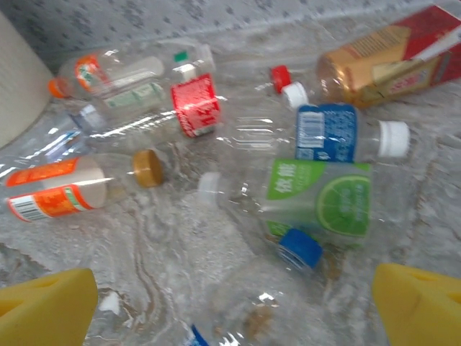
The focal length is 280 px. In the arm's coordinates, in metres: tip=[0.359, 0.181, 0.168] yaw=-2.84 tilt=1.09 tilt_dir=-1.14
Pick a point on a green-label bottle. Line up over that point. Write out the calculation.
Green-label bottle: at (320, 198)
Going straight down, the gripper lands at: (285, 333)
Gap right in the picture: about 0.041 m
Gap up in the picture: about 0.076 m
Picture right, in the arm's axes = (cos(yaw), sin(yaw)) = (cos(-2.84), sin(-2.84)) = (-0.955, -0.297)
Picture up, in the arm's axes = (-sin(yaw), cos(yaw)) = (0.297, -0.955)
Move = gap right * picture right + gap up * picture up = 0.041 * (-0.955, -0.297) + 0.076 * (0.297, -0.955) = (-0.017, -0.085) m
Target = tip + move = (0.359, 0.181) + (-0.017, -0.085) = (0.342, 0.096) m
Distance to move = sqrt((-0.017)^2 + (-0.085)^2) = 0.087 m
Lined up before moving (within 0.02 m)? 0.087 >= 0.02, so no
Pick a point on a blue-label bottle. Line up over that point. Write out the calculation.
Blue-label bottle: at (328, 133)
Going straight down, the gripper lands at: (285, 333)
Gap right in the picture: about 0.058 m
Gap up in the picture: about 0.129 m
Picture right, in the arm's axes = (cos(yaw), sin(yaw)) = (cos(-2.84), sin(-2.84)) = (-0.955, -0.297)
Picture up, in the arm's axes = (-sin(yaw), cos(yaw)) = (0.297, -0.955)
Move = gap right * picture right + gap up * picture up = 0.058 * (-0.955, -0.297) + 0.129 * (0.297, -0.955) = (-0.017, -0.140) m
Target = tip + move = (0.359, 0.181) + (-0.017, -0.140) = (0.342, 0.041) m
Distance to move = sqrt((-0.017)^2 + (-0.140)^2) = 0.141 m
Lined up before moving (within 0.02 m)? 0.141 >= 0.02, so no
